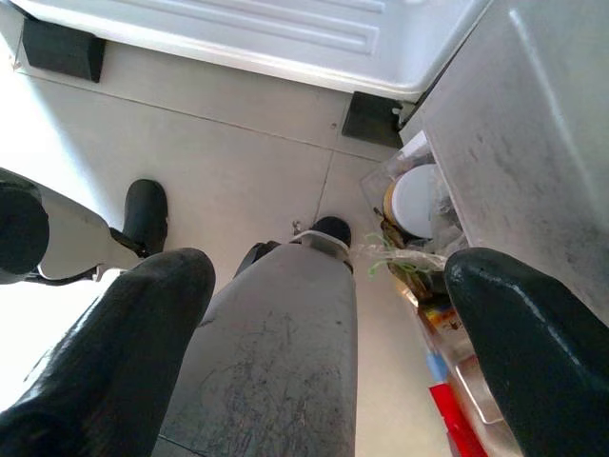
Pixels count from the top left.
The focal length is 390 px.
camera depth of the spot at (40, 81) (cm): 65
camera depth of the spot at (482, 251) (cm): 9
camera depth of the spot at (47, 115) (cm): 66
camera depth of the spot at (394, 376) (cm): 61
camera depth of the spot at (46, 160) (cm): 66
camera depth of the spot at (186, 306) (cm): 9
